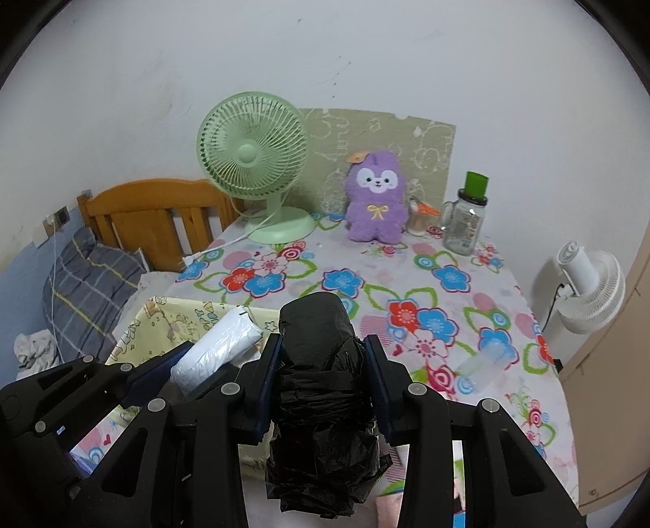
- depth to the spot at pixel (248, 208) (mm): 698
- depth order the spot at pixel (427, 392) vs the spot at pixel (461, 241) - farther: spot at pixel (461, 241)
- true distance the spot at pixel (488, 321) to the spot at pixel (248, 208) (mm): 668
- the spot at pixel (209, 250) vs the spot at pixel (279, 103) closest: spot at pixel (279, 103)
